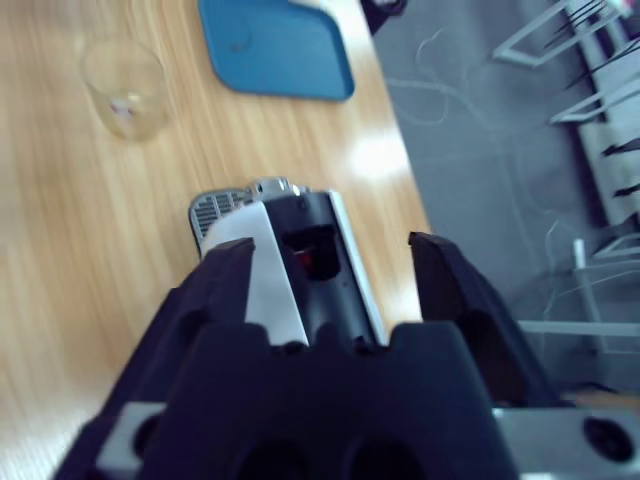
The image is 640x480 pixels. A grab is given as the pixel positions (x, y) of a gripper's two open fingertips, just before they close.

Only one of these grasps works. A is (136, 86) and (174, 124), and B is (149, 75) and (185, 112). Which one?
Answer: A

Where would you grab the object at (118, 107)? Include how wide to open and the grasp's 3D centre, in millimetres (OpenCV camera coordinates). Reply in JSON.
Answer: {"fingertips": [[134, 93], [172, 122]], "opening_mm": 46, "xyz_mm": [-196, -165, 331]}

